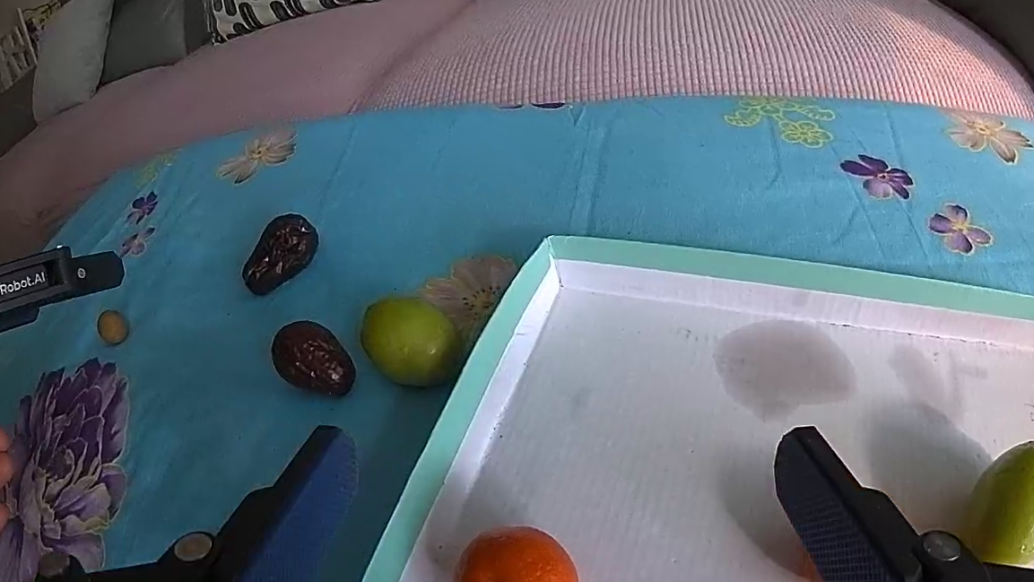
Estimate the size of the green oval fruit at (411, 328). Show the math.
Real size ≈ 4.0 cm
Opposite edges: (411, 296), (411, 386)
Size in the image = 386 - 296 = 90 px
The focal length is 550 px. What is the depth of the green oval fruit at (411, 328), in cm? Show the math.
Distance = focal length · real size / size in the image = 550 · 4.0 / 90 = 24.4 cm
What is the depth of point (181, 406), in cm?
24.4
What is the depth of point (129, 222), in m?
0.402
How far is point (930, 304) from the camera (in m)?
0.201
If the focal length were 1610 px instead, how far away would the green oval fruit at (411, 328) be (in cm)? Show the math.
Distance = focal length · real size / size in the image = 1610 · 4.0 / 90 = 71.6 cm
